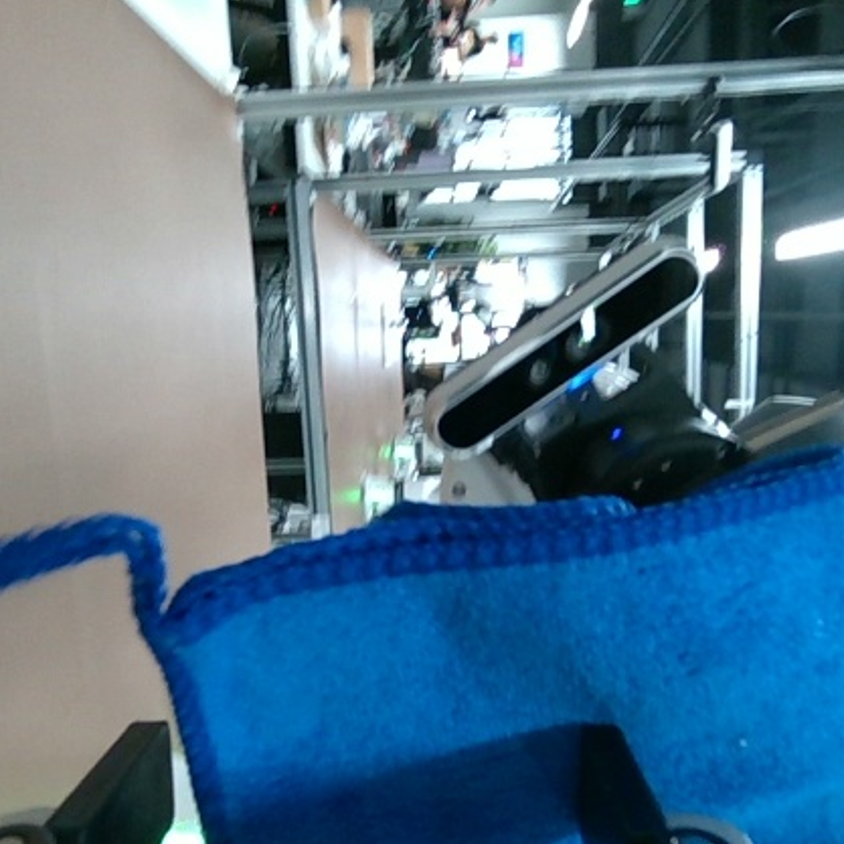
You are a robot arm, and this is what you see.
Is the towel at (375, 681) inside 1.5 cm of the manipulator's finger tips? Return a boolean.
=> False
